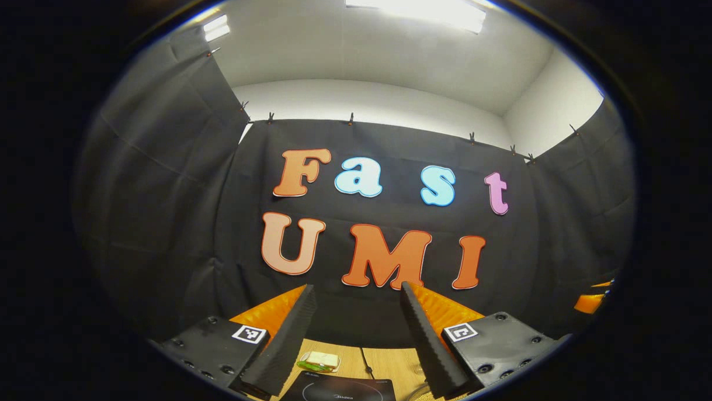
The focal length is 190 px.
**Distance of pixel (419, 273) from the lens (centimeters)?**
Pixel (419, 273) sits about 68.2 centimeters away.

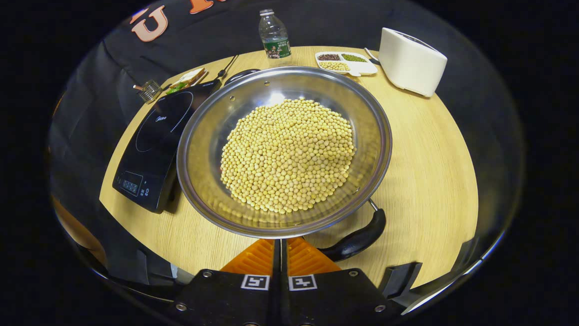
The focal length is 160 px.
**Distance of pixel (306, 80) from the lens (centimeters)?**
Pixel (306, 80) sits about 19.5 centimeters away.

